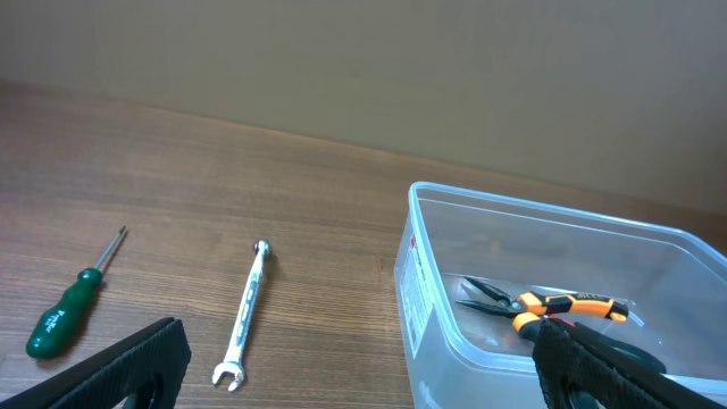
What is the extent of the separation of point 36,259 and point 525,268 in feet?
1.449

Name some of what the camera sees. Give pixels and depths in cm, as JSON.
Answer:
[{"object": "green-handled screwdriver", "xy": [63, 312], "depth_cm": 24.6}, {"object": "wrench", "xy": [245, 316], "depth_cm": 28.1}]

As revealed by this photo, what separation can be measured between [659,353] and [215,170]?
0.521m

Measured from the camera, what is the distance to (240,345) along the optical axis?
261mm

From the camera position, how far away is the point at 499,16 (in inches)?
20.45

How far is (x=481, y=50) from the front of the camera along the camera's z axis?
544 mm

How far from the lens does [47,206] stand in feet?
1.122

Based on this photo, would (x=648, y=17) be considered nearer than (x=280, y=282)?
No

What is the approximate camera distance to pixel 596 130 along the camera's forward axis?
617mm

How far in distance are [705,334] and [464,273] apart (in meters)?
0.228

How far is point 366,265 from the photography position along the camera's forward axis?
37.3 centimetres

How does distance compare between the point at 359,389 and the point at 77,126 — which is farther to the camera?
the point at 77,126

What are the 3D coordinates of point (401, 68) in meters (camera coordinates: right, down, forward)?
(0.055, -0.206, 0.555)

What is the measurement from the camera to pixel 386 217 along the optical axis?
0.453 meters

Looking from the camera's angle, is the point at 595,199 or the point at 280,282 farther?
the point at 595,199

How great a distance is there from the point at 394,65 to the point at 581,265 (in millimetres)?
369

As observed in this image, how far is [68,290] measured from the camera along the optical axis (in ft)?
0.866

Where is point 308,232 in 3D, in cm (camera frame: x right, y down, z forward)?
(-6.0, 2.9, 39.6)
